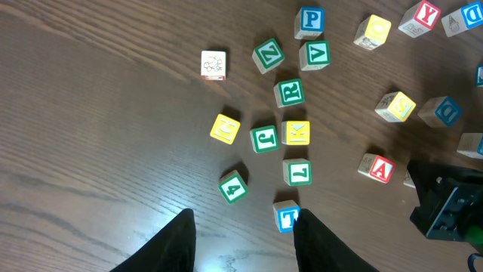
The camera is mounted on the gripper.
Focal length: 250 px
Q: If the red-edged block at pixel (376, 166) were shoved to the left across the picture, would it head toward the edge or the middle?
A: the middle
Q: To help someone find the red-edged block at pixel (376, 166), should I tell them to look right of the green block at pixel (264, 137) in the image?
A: yes
